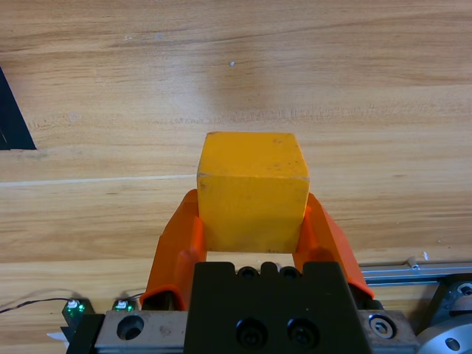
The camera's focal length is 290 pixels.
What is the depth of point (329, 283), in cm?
7.6
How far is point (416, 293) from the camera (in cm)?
31.8
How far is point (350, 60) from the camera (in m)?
0.187
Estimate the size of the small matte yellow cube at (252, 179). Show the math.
Real size ≈ 5.3 cm
Opposite edges: (251, 252), (254, 133)
Apparent size = √((254 − 251)² + (252 − 133)²) = 119 px
